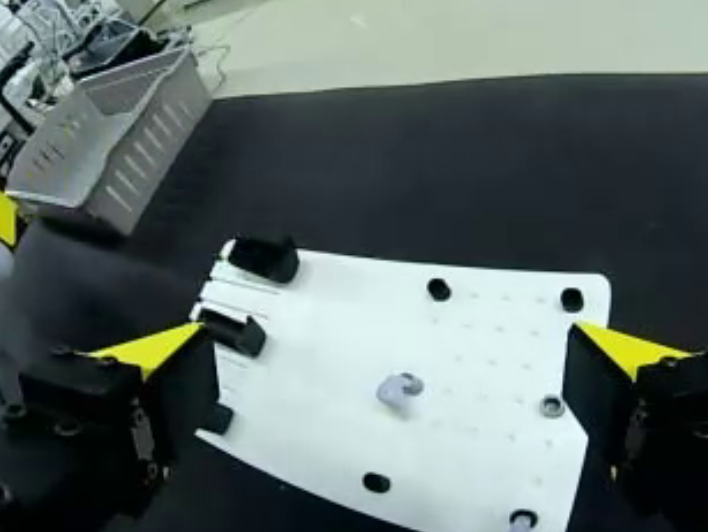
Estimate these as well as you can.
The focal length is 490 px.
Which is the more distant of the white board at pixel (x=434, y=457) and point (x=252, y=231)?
point (x=252, y=231)

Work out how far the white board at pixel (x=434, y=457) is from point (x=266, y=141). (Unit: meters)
about 0.346m

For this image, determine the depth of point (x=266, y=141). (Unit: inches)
about 18.6in

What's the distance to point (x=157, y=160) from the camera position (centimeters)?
about 52.2cm

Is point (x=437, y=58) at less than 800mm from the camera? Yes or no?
no

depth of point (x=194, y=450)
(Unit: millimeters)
about 320mm

